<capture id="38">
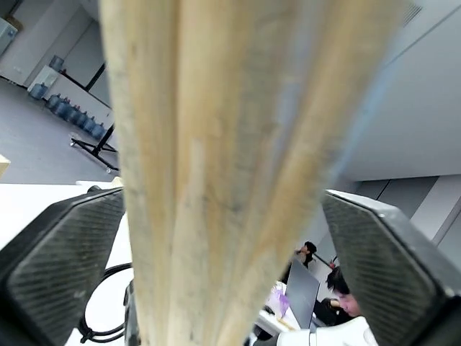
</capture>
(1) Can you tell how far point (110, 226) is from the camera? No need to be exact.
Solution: 3 inches.
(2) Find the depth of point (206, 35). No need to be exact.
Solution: 2 inches.
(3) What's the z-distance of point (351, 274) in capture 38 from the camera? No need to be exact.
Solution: 3 inches.
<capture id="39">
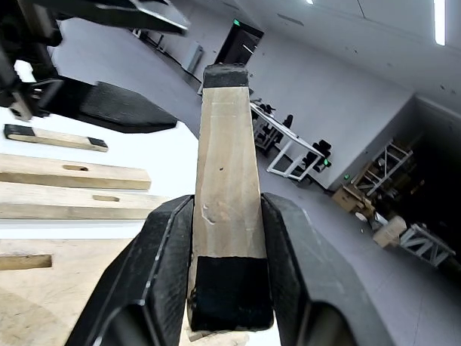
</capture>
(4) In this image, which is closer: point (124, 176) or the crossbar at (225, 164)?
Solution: The crossbar at (225, 164).
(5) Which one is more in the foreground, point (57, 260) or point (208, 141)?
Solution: Point (208, 141).
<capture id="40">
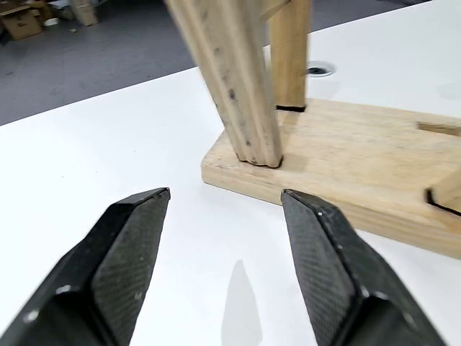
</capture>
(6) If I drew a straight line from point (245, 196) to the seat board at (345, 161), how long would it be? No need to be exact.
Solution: 4 inches.
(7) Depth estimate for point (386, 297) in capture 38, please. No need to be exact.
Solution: 2 inches.
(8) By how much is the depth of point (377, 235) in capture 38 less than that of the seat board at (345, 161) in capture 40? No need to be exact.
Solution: 5 inches.
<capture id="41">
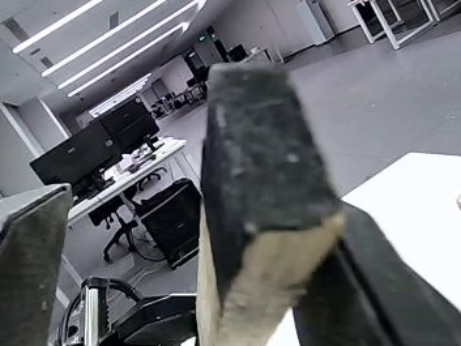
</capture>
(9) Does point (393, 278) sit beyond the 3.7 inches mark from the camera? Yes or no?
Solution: No.
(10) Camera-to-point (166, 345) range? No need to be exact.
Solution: 9 inches.
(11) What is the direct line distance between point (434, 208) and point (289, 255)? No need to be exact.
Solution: 23 inches.
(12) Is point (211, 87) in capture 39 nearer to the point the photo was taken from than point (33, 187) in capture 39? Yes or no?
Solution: Yes.
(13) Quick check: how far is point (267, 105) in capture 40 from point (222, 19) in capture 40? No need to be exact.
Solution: 2 inches.
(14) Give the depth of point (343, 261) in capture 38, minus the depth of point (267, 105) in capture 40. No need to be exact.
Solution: -3 inches.
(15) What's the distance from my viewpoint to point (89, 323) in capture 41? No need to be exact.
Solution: 9 inches.
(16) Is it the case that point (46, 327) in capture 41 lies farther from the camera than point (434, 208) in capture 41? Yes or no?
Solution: No.
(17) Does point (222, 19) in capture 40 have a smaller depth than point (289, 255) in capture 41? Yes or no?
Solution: No.
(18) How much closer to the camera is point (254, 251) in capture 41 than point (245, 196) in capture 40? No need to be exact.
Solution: 5 inches.
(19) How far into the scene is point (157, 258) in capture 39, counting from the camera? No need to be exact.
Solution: 2 inches.
